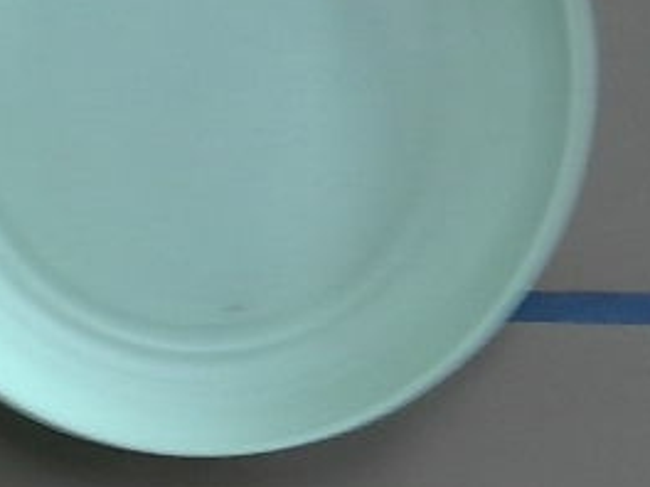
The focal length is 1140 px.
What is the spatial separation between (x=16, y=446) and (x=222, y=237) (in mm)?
98

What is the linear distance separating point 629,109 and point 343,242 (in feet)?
0.320

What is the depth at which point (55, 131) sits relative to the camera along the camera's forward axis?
0.365m

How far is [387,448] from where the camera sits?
36.9 centimetres

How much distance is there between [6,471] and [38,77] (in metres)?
0.130

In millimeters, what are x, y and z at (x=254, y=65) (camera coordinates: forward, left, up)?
(368, 23, 57)

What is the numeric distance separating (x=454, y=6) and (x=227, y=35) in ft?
0.229

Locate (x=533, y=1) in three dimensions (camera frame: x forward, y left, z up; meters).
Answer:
(0.354, -0.060, 0.070)

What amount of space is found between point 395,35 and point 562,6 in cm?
5.0

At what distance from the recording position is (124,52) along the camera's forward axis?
36.7 centimetres

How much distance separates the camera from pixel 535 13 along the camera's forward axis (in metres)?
0.354

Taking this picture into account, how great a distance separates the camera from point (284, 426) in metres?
0.342

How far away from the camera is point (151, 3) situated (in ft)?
1.207

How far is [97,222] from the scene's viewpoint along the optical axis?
1.192 feet

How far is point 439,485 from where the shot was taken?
14.52 inches

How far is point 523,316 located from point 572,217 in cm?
3.4

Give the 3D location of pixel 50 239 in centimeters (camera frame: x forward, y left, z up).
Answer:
(36.2, 8.8, 0.2)

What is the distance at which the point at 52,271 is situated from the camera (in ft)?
1.184
